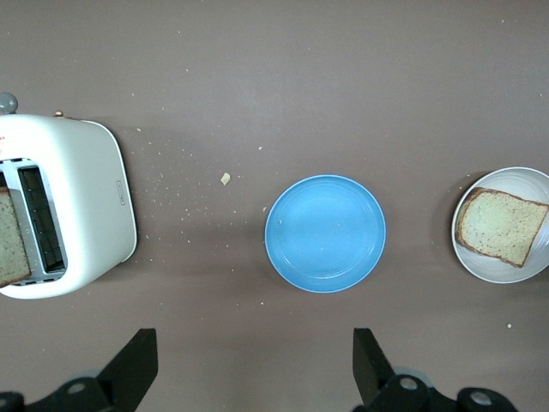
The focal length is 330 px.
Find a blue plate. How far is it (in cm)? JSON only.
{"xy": [324, 229], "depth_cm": 56.1}
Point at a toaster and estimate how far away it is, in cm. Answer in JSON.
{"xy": [62, 166], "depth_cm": 38.3}
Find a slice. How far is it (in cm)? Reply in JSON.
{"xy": [500, 223], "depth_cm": 55.1}
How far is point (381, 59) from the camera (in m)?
0.521
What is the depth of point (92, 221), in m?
0.419
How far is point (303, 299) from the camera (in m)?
0.587
